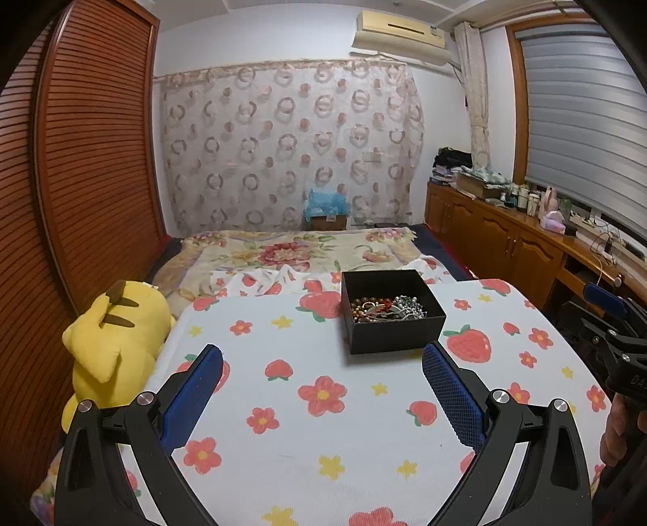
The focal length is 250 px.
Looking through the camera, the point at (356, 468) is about 0.2 m away.
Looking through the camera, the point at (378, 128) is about 1.9 m away.
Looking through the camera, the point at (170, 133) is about 1.6 m away.
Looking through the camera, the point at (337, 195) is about 2.1 m away.
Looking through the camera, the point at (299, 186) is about 2.1 m away.
